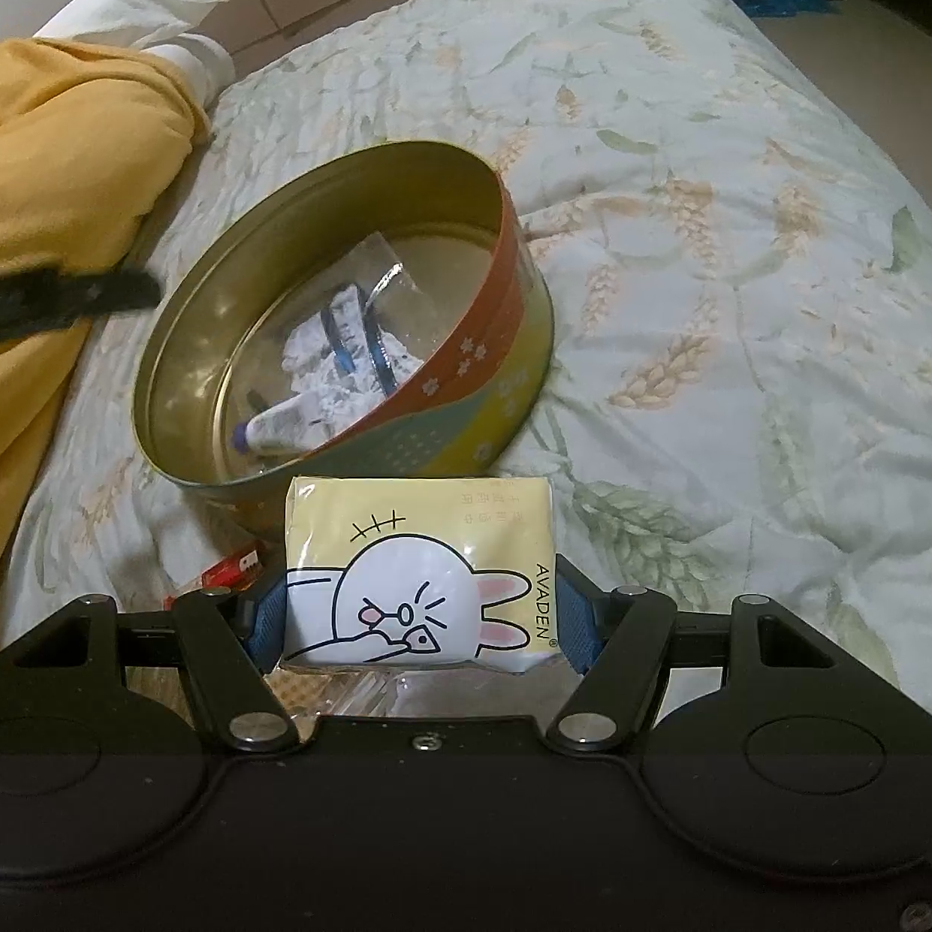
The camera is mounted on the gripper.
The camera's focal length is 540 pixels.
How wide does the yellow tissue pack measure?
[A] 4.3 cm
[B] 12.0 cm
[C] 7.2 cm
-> [A]
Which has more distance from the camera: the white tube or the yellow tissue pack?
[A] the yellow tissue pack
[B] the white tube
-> [B]
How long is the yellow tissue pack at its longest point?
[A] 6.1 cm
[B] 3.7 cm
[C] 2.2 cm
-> [A]
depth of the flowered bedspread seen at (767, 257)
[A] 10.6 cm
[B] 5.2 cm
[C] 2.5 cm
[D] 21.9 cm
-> [D]
